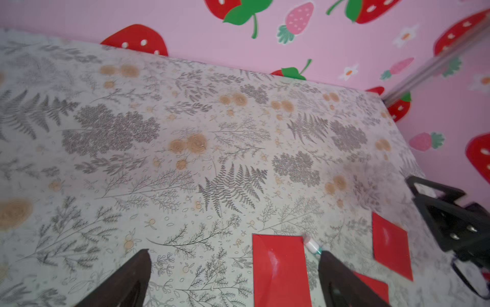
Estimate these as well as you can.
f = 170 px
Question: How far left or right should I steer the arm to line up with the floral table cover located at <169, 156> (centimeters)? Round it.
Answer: For the floral table cover located at <169, 156>: 13 cm to the left.

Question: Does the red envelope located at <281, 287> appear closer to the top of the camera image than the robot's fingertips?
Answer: No.

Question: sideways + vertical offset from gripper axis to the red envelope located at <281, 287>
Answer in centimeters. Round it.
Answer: The sideways and vertical offset from the gripper's axis to the red envelope located at <281, 287> is 7 cm to the right and 23 cm down.

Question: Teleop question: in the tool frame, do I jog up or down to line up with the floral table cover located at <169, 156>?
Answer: For pointing at the floral table cover located at <169, 156>, the required vertical shift in the tool frame is down.

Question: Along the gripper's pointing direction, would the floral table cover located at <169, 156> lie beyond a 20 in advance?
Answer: no

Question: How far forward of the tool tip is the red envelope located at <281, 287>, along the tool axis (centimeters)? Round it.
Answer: Still 11 cm.

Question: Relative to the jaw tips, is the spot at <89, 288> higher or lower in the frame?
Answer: The spot at <89, 288> is lower in the frame.

